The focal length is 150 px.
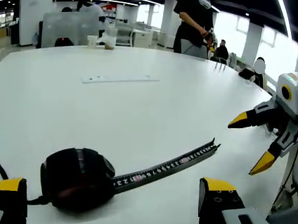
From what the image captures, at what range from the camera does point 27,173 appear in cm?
16.4

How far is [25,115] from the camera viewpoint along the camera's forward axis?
0.259m

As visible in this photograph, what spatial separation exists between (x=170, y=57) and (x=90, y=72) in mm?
741

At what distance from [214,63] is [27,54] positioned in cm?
175.4

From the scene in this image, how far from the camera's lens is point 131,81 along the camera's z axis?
0.529m

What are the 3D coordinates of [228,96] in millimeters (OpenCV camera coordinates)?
(422, -76, 696)

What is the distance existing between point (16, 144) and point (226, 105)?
0.712 meters

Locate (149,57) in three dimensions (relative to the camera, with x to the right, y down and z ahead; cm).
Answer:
(1.7, -35.3, 92.7)

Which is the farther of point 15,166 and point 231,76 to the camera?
point 231,76

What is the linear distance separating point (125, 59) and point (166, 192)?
697 millimetres

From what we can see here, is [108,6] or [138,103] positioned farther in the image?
[108,6]

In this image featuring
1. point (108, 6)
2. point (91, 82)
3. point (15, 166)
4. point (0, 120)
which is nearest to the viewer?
point (15, 166)

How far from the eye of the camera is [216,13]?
489.1cm

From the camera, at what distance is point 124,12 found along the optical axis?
5.360 m

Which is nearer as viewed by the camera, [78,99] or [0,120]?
[0,120]

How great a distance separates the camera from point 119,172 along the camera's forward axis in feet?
0.745

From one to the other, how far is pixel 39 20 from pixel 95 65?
186.06 inches

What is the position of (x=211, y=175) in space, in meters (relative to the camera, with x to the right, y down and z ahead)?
(0.132, 0.125, 0.265)

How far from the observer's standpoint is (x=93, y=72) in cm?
53.5

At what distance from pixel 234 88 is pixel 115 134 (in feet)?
2.950

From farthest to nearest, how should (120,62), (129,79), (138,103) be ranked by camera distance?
(120,62) → (129,79) → (138,103)

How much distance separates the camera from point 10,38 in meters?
2.945

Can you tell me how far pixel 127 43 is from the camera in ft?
9.944
